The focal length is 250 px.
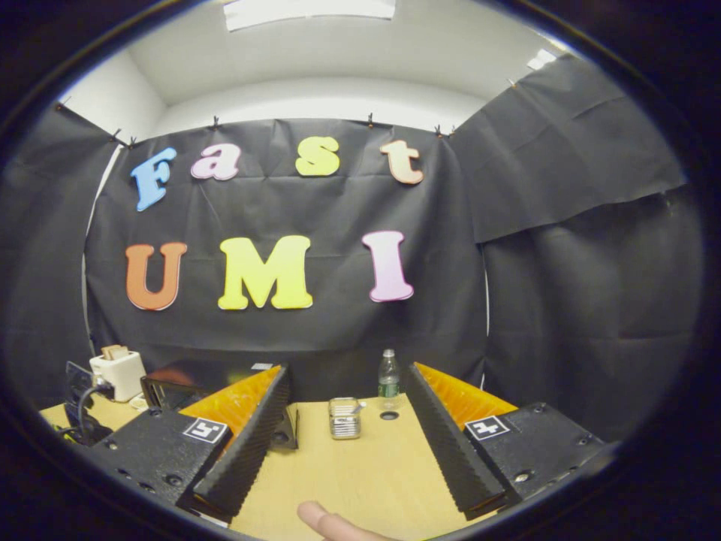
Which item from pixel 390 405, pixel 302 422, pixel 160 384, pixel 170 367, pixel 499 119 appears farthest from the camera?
pixel 499 119

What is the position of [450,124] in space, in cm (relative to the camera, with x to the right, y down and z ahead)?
(60.3, -107.1, 121.9)

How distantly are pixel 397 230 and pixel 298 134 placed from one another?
2.349 feet

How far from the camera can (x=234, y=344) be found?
30.11 inches

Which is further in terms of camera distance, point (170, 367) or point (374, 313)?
point (374, 313)

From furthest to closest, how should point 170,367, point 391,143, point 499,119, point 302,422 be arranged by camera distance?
point 391,143 > point 499,119 > point 302,422 > point 170,367

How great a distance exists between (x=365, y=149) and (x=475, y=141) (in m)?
0.570

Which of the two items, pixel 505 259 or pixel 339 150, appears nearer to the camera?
pixel 505 259

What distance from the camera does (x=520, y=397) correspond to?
69.8cm

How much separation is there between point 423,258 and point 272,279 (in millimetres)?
633

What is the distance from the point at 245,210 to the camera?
34.48 inches

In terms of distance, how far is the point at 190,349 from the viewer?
0.709m

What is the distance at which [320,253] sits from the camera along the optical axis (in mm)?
937

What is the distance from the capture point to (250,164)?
35.58 inches

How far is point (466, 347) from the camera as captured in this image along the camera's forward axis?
3.193 feet

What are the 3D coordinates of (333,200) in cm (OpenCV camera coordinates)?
(-11.3, -33.9, 98.5)

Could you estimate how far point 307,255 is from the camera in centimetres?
92.5

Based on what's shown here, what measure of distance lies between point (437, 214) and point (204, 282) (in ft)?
3.465

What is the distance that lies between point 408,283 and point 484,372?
624 mm

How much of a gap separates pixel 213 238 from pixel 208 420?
3.114ft

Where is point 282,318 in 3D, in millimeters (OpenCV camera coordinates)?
(-284, 199, 840)

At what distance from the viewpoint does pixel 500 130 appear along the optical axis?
774mm

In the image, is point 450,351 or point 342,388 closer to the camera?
point 342,388
